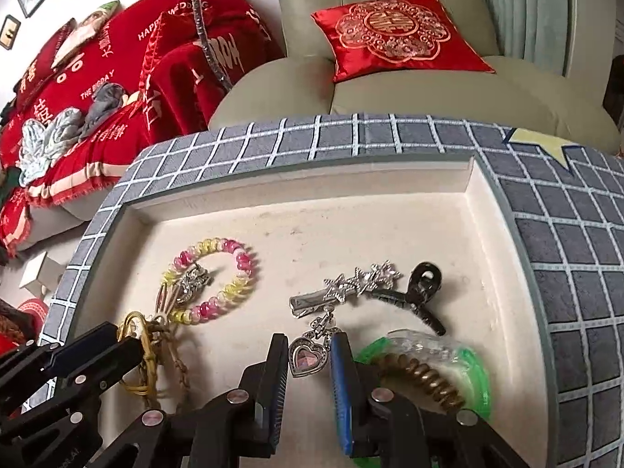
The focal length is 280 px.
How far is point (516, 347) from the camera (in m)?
0.113
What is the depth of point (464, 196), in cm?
17.6
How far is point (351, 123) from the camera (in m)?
0.256
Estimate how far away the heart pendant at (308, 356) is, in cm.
13.2
